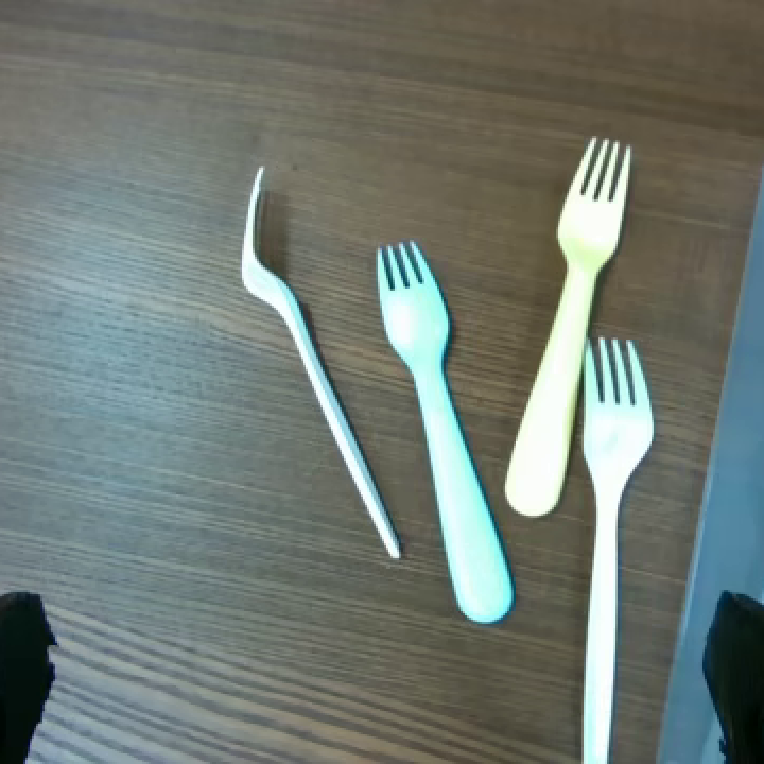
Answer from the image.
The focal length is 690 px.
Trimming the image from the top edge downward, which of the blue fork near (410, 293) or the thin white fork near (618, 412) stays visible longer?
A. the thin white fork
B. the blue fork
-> A
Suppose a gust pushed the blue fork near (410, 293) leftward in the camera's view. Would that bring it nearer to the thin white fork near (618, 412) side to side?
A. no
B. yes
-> A
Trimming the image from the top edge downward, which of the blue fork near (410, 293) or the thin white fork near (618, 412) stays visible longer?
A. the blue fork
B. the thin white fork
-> B
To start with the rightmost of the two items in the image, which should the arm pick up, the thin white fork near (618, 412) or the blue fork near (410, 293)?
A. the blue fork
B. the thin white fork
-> B
